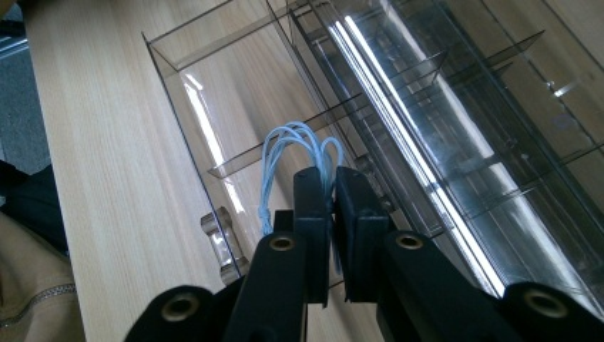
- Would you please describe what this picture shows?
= A black gripper is positioned at a looped blue string above clear plastic compartments on a light wooden surface.
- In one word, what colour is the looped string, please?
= Blue
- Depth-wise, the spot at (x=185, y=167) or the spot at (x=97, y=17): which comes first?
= spot at (x=185, y=167)
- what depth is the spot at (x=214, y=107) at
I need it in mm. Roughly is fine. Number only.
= 252
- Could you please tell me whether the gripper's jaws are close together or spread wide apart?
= Close together
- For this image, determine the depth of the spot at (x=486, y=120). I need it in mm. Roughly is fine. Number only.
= 225
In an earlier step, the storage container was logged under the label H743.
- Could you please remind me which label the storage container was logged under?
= H743
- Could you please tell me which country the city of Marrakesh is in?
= Morocco
